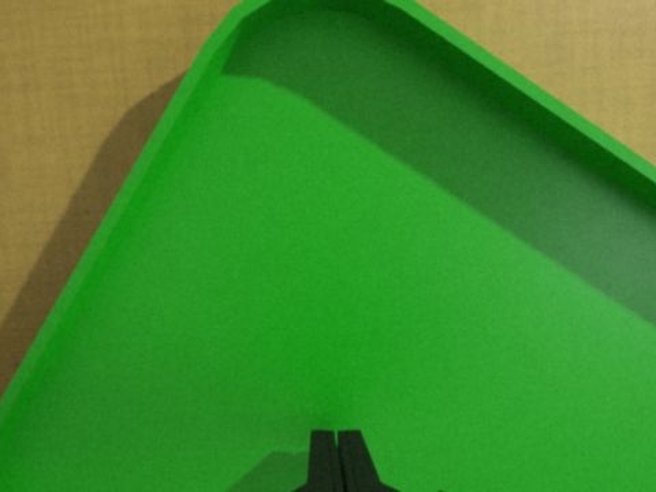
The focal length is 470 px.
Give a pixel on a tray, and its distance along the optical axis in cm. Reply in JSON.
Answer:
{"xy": [381, 286], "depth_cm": 15.5}

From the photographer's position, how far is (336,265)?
0.153 meters

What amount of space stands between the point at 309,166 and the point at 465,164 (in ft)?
0.162

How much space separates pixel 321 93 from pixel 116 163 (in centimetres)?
6.9

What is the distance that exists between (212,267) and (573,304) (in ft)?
0.392

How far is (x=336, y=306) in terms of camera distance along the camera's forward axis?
155mm

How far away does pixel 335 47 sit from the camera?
143mm

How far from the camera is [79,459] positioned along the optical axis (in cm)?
15.7

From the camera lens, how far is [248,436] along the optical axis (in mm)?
159

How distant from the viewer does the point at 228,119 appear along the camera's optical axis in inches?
5.68

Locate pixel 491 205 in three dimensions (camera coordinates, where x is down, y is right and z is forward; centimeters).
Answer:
(-1.3, 5.2, 15.3)

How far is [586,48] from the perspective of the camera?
5.94 inches

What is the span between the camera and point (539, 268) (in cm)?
15.7

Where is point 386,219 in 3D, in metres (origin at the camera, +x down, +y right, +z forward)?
(-0.009, 0.019, 0.152)

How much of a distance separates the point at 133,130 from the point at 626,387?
185 mm
